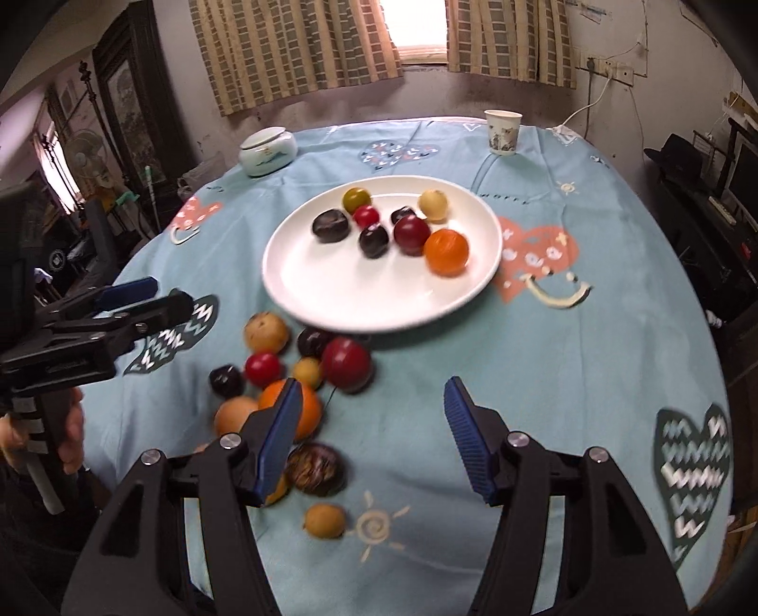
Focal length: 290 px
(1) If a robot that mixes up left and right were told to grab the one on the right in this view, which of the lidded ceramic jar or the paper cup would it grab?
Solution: the lidded ceramic jar
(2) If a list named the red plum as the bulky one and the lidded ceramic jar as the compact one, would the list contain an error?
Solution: yes
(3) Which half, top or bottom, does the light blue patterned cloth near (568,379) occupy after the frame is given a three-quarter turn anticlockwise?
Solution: bottom
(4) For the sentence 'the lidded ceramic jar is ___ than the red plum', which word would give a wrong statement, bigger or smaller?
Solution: smaller
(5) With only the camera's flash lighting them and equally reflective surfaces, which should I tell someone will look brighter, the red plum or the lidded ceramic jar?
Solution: the red plum
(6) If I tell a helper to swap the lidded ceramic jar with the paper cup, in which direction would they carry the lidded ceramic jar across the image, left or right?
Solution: right
